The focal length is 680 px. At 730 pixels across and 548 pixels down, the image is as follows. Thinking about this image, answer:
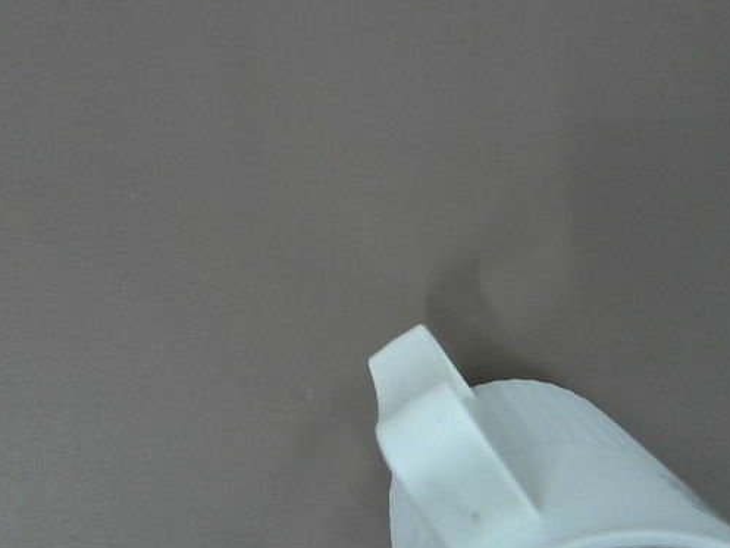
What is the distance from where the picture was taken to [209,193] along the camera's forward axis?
205 millimetres

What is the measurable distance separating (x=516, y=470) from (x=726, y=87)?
0.438 ft

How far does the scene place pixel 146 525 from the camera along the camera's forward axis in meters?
0.22

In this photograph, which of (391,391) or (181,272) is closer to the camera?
(391,391)

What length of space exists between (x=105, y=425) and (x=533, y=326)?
13.8cm

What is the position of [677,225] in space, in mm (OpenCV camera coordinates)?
(95, -15, 207)

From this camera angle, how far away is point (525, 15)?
0.648ft

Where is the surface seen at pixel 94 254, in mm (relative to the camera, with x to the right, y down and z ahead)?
(-82, -6, 207)

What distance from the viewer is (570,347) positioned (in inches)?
8.39

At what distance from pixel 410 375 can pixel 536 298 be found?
51 millimetres

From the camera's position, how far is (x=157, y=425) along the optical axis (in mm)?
216

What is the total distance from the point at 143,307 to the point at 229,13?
0.09 m

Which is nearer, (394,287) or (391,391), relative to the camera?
(391,391)

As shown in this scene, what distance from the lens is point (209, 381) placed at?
0.701ft

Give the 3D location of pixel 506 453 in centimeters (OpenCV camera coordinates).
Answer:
(3.2, 4.1, 15.5)

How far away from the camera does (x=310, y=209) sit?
0.21 metres

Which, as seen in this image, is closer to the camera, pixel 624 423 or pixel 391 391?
pixel 391 391

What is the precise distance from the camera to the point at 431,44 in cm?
19.9

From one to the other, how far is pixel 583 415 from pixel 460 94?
0.324ft

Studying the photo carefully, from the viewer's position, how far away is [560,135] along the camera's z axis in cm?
20.3

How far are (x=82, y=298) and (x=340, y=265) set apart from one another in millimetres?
79
